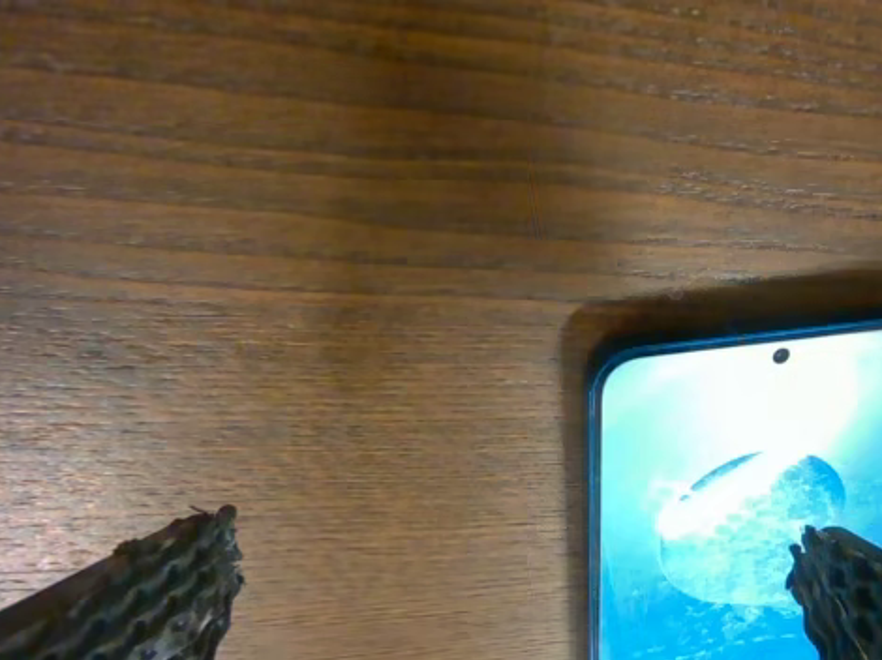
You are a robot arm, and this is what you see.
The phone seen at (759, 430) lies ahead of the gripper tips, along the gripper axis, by 33 mm.
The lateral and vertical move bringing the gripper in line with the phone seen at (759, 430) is 48 mm to the right and 0 mm up.
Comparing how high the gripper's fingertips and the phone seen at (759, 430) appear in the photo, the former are lower.
